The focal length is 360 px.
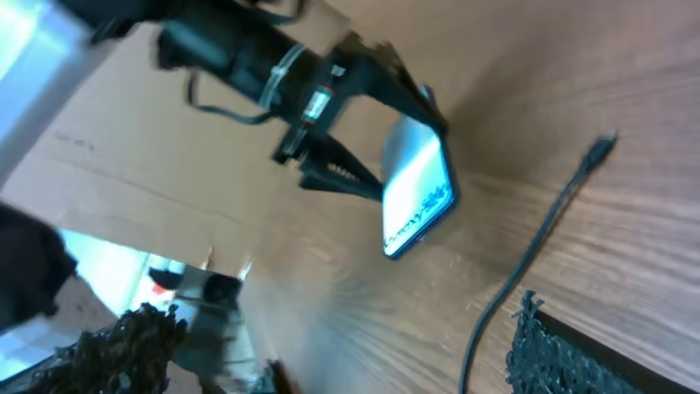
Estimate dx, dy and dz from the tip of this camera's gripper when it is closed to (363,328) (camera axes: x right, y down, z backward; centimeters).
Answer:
(2.0, 12.4, -32.6)

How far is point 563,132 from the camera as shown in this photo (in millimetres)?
283

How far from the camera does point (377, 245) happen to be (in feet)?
1.498

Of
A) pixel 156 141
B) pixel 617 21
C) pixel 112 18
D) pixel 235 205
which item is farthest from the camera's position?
pixel 235 205

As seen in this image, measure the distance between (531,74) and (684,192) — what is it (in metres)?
0.172

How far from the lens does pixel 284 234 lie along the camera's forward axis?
30.89 inches

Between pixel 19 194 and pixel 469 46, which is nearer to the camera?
pixel 469 46

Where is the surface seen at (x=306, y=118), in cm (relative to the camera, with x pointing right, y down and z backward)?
(-2.7, -5.2, -24.4)

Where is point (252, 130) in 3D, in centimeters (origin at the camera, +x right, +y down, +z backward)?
(-24.4, -16.7, -91.7)

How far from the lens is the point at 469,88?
40.5 centimetres

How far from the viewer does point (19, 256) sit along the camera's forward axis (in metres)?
0.283

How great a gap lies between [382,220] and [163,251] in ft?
2.081

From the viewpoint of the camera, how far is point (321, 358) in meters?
0.481

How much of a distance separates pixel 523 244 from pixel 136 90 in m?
0.834

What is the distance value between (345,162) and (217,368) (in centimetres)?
344.8

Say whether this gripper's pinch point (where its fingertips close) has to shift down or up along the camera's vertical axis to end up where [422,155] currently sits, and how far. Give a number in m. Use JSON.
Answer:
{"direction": "up", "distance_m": 0.064}

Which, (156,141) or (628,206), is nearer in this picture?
(628,206)

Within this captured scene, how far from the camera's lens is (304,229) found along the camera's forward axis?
0.697m

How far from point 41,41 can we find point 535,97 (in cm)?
37.0

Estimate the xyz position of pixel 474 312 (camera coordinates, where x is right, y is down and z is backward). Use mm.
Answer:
(108, 99, -299)

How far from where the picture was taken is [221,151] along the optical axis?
2.907 ft

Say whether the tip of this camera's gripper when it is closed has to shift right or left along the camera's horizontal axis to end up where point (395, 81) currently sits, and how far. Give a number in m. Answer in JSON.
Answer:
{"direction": "right", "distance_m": 0.031}

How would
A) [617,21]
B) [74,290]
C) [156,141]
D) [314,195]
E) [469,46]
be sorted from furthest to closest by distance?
[156,141], [314,195], [469,46], [74,290], [617,21]

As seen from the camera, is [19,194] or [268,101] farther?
[19,194]

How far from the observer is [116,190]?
79.2cm

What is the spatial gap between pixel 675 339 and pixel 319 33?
3.109 feet

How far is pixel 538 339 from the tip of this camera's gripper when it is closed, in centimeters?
4.7
